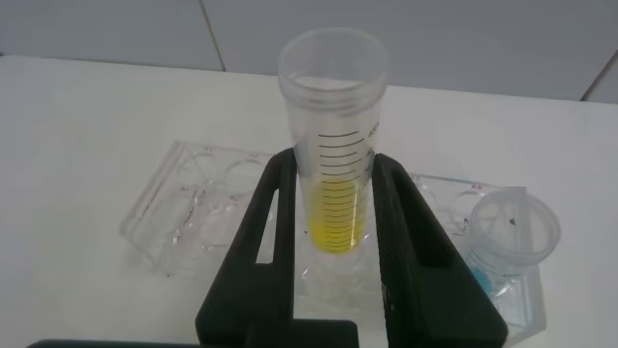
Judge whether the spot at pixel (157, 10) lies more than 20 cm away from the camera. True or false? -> true
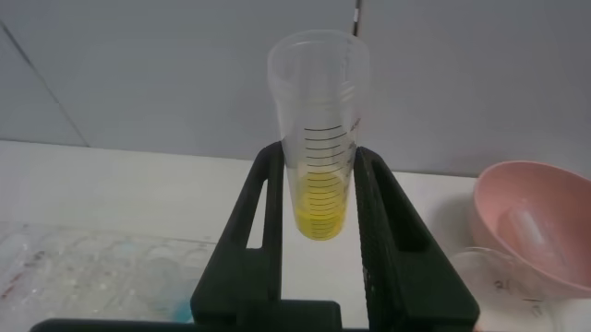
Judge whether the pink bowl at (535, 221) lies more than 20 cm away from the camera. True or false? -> true
